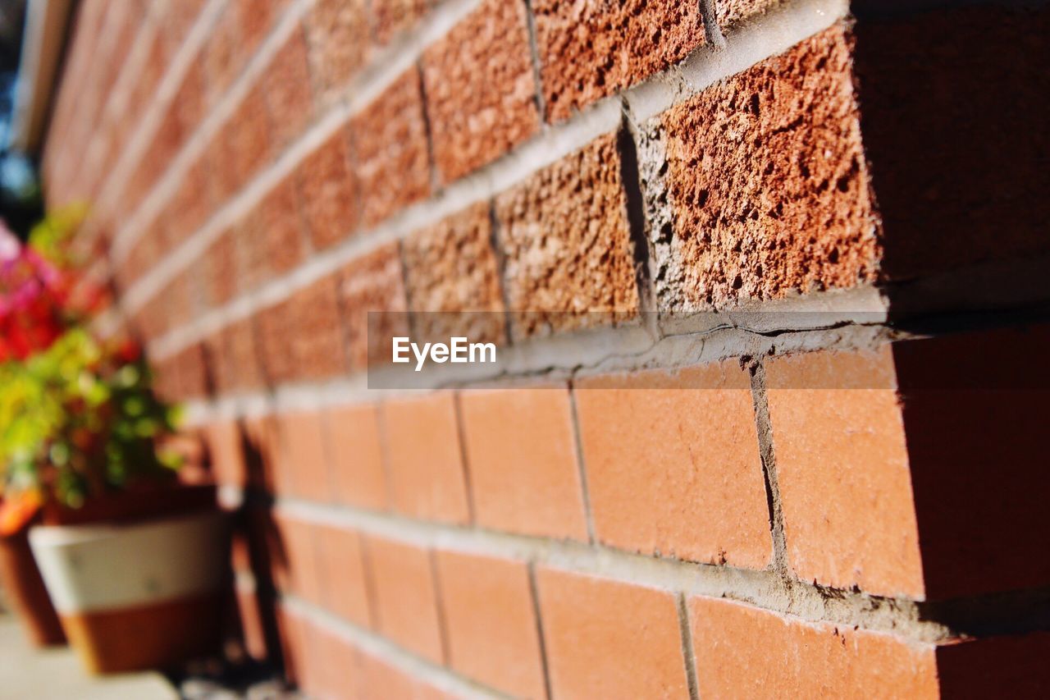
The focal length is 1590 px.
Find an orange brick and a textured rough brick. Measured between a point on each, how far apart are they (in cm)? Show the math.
Orange brick: pixel (863, 472), depth ~ 39.7 cm
Textured rough brick: pixel (769, 184), depth ~ 41.4 cm
Offset in the image plane ~ 7.7 cm
Depth offset = 41.4 - 39.7 = 1.7 cm
Total distance = sqrt(offset in the image plane**2 + depth offset**2) = sqrt(7.7**2 + 1.7**2) = 7.9 cm
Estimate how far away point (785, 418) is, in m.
0.419
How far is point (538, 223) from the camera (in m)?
0.522
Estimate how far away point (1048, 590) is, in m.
0.389
